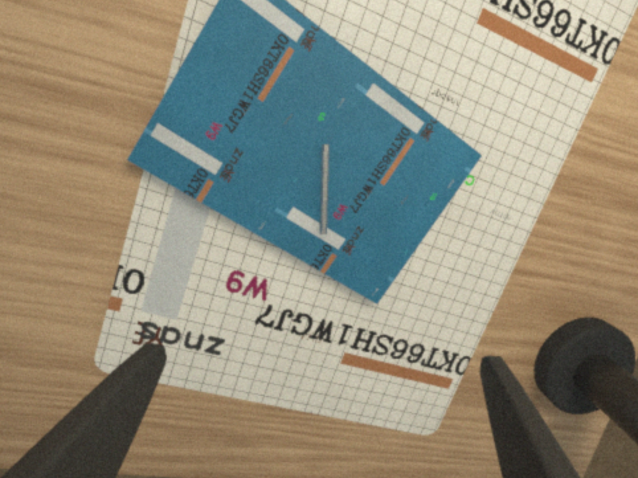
Operator: Depth to the book seen at (x=275, y=129), please. A rough figure will do.
Robot: 297 millimetres
Operator: Straight-line distance, the surface at (x=553, y=318) to the book seen at (x=275, y=129)? A rough figure will do.
Robot: 289 millimetres
Operator: which one is more distant the surface at (x=163, y=305) or the surface at (x=396, y=456)
Robot: the surface at (x=396, y=456)
Operator: Quick one: depth of the surface at (x=270, y=348)? A rough figure will do.
Robot: 350 millimetres
